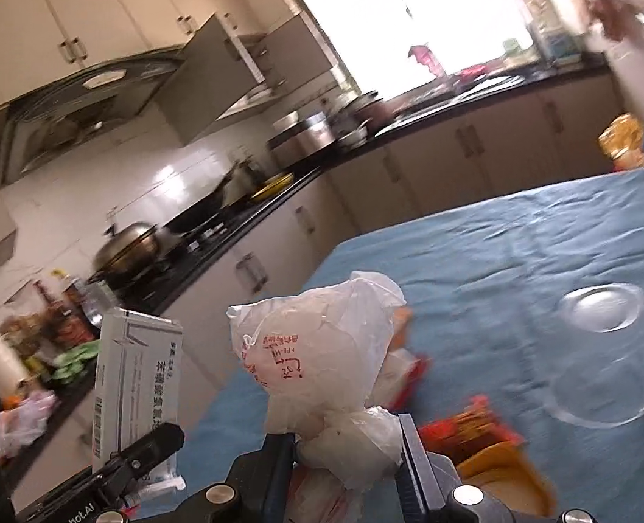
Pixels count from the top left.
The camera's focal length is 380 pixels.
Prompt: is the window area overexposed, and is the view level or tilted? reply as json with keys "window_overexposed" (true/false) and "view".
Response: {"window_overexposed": true, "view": "tilted"}

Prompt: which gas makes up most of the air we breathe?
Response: nitrogen

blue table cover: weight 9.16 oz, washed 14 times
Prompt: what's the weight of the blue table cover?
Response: 9.16 oz

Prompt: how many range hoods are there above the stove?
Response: just one

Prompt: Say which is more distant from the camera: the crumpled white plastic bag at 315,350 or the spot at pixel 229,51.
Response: That would be the spot at pixel 229,51.

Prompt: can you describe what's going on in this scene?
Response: a gripper is at a white plastic bag with red writing on it, over a table covered with a blue cloth. behind it is a kitchen with pale cabinets, a dark countertop, pots and pans, and a bright window. there are also some colourful packets and a clear plastic container on the table.

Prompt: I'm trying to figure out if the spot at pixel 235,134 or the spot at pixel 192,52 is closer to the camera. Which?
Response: Going with the spot at pixel 192,52.

